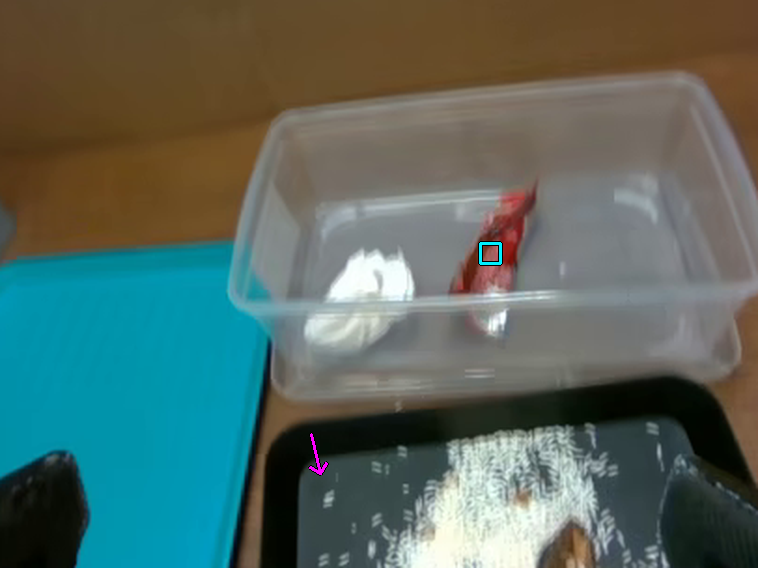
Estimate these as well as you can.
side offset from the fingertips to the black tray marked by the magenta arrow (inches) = 1.4 left
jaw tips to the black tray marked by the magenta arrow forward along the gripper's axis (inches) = 9.3
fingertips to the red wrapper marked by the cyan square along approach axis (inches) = 13.8
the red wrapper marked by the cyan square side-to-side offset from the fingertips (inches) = 3.5 right
